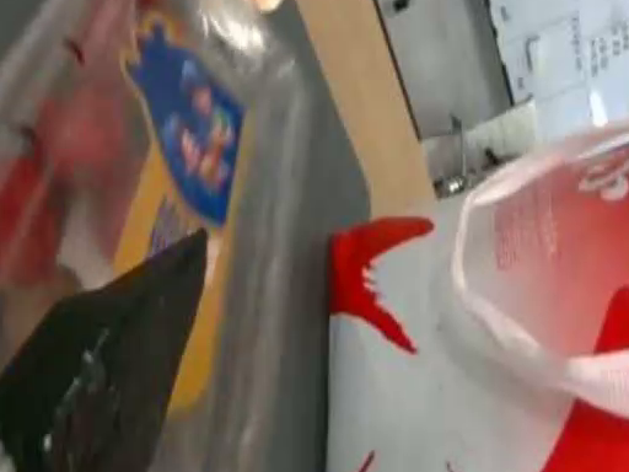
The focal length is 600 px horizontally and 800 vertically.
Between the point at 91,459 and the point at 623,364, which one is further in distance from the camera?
the point at 623,364

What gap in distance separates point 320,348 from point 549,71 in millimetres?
3284

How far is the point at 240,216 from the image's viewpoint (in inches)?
13.14

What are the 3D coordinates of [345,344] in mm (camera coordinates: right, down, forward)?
(20, 51, 371)

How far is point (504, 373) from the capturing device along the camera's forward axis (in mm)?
277

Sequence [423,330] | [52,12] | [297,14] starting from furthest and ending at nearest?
[297,14] > [423,330] > [52,12]

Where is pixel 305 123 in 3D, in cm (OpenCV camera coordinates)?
(-0.5, -6.1, 44.7)

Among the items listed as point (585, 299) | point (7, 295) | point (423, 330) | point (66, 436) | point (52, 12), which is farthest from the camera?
point (423, 330)

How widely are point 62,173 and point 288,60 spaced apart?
242 mm

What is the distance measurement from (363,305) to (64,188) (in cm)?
19.8

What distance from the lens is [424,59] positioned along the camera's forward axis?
3.571 meters

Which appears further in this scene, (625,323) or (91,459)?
(625,323)

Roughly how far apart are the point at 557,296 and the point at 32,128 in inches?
8.87

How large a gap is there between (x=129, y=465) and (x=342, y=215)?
0.389 metres

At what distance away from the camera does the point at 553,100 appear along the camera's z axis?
3.396 m

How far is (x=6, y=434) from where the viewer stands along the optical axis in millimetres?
78

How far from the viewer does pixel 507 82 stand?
3365 mm

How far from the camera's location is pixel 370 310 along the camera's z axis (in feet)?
1.205

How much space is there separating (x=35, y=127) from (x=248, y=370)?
13.7 cm

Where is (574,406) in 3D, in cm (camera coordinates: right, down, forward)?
(11.3, 5.5, 24.7)

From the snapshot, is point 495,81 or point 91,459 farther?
point 495,81

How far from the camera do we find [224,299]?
301mm

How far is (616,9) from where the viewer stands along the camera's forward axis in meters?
2.941
